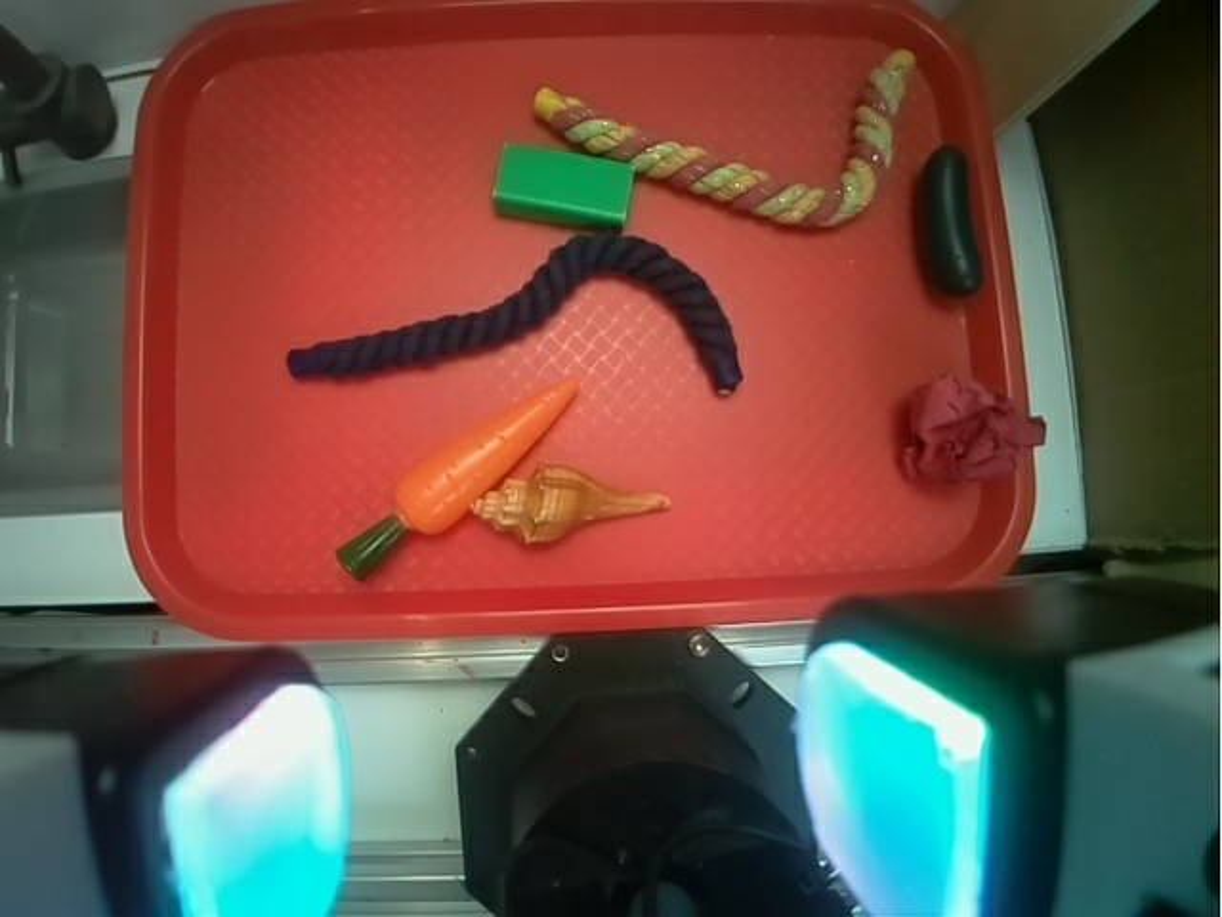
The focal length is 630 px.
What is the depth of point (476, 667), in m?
0.283
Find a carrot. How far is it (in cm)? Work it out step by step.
Pixel: (459, 480)
Opposite edges: (352, 574), (550, 386)
Span in the image = sqrt((550 - 352)**2 + (574 - 386)**2) = 273 px
Physical span ~ 11.8 cm
Distance from the camera = focal length * physical span / span in the image = 630 * 11.8 / 273 = 27.2 cm
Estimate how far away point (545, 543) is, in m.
0.286
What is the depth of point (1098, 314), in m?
0.280
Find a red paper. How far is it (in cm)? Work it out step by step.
Pixel: (965, 430)
Opposite edges: (969, 482), (981, 385)
Span in the image = sqrt((981 - 969)**2 + (482 - 385)**2) = 98 px
Physical span ~ 4.1 cm
Distance from the camera = focal length * physical span / span in the image = 630 * 4.1 / 98 = 26.4 cm
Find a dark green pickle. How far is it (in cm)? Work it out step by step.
Pixel: (949, 220)
Opposite edges: (920, 226), (971, 219)
Span in the image = sqrt((971 - 920)**2 + (226 - 219)**2) = 51 px
Physical span ~ 2.3 cm
Distance from the camera = focal length * physical span / span in the image = 630 * 2.3 / 51 = 28.4 cm
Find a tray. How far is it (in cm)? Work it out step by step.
Pixel: (193, 383)
Opposite edges: (128, 319), (1014, 319)
Span in the image = 1014 - 128 = 886 px
Physical span ~ 40.9 cm
Distance from the camera = focal length * physical span / span in the image = 630 * 40.9 / 886 = 29.1 cm
